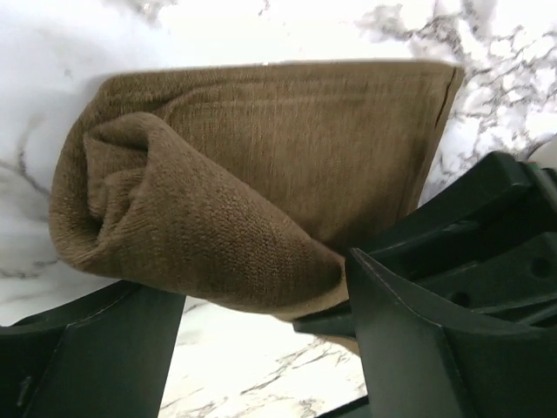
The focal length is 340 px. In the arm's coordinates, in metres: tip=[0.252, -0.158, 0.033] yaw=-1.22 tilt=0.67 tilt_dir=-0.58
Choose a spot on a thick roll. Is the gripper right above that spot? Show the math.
Thick roll: pixel (175, 217)
Spot straight below the gripper: (266, 256)
Gap right in the image ≈ -0.040 m
Gap up in the image ≈ 0.040 m
Image right, in the arm's axes = (cos(yaw), sin(yaw)) = (cos(-1.22), sin(-1.22)) = (0.344, -0.939)
Image up, in the arm's axes = (-sin(yaw), cos(yaw)) = (0.939, 0.344)
Move = gap right × image right + gap up × image up = -0.040 × (0.344, -0.939) + 0.040 × (0.939, 0.344) = (0.024, 0.051) m
New position = tip + move = (0.252, -0.158) + (0.024, 0.051) = (0.276, -0.107) m
Distance to move = √(0.024² + 0.051²) = 0.056 m
Lined up (within 0.02 m)? 0.056 ≥ 0.02, so no
